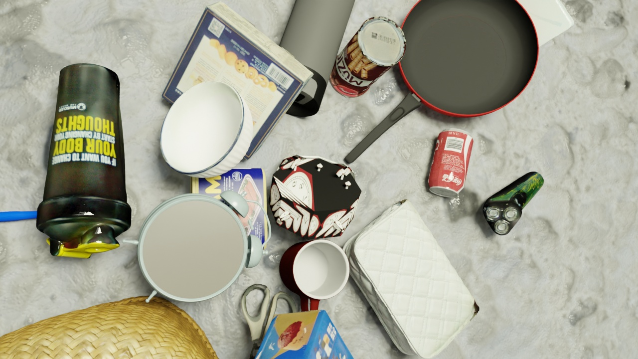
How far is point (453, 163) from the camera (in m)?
0.67
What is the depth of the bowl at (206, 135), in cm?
55.3
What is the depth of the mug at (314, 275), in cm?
59.6
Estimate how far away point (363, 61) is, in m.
0.61
